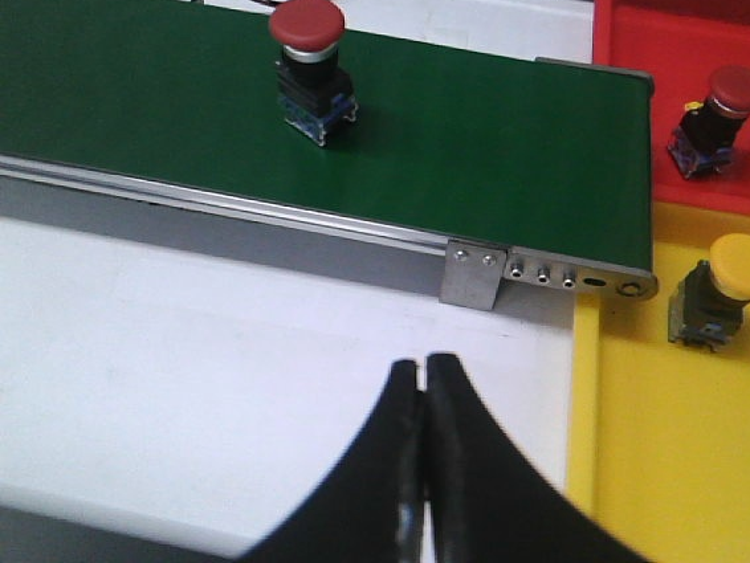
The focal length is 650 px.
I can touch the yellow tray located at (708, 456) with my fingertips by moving 15.2 cm to the right, 16.9 cm down and 19.4 cm forward.
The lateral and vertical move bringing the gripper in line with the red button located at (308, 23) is 6.2 cm to the left and 5.2 cm up.
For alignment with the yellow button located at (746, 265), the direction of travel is right.
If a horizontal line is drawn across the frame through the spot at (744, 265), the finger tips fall below it.
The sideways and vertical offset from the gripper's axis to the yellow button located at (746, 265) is 16.3 cm to the right and 6.5 cm down.
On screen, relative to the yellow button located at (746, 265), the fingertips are lower.
